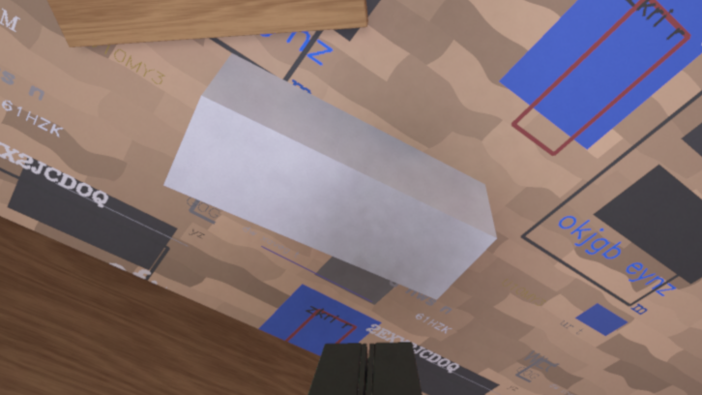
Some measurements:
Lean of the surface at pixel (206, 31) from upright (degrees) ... 90°
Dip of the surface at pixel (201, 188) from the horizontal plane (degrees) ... 0°
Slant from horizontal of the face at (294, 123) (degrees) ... 90°
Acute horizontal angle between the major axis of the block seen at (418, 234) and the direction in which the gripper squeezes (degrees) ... 33°
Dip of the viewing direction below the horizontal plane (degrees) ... 51°
